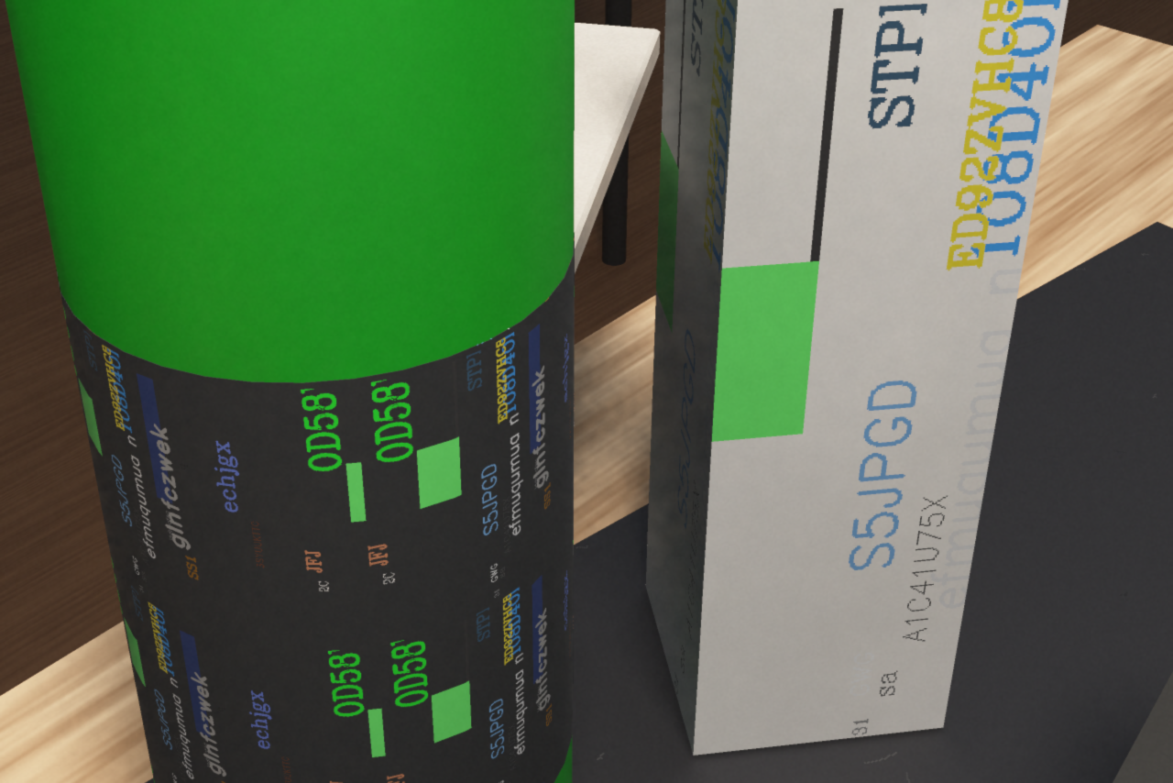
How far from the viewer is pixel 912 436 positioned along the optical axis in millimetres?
365

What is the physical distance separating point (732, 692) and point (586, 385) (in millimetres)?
162

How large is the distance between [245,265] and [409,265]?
2.4 centimetres

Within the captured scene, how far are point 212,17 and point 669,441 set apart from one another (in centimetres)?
19.9

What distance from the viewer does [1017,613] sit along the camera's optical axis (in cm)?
45.3

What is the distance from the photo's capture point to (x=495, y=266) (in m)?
0.267

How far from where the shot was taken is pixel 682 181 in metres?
0.366

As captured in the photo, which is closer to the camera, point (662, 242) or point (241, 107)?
point (241, 107)

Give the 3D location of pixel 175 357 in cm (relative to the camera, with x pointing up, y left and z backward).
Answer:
(0.5, 6.3, -26.4)

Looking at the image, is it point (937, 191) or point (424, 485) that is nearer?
point (424, 485)

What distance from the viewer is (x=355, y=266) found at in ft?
0.830

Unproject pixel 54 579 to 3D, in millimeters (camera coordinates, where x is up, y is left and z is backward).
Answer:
(-165, 467, -1520)

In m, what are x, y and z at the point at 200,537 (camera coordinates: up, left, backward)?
(-0.024, 0.063, -0.284)

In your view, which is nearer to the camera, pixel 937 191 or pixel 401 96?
pixel 401 96

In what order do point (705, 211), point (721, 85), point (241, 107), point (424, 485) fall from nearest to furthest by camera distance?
point (241, 107), point (424, 485), point (721, 85), point (705, 211)

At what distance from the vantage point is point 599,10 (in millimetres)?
2611

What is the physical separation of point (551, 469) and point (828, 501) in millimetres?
90

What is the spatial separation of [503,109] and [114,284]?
6.5 cm

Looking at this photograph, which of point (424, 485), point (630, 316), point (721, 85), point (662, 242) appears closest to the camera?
point (424, 485)

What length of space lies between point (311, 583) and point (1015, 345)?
334mm

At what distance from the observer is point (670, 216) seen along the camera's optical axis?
0.382m

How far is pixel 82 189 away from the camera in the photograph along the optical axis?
0.840 ft

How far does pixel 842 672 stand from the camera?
401 mm
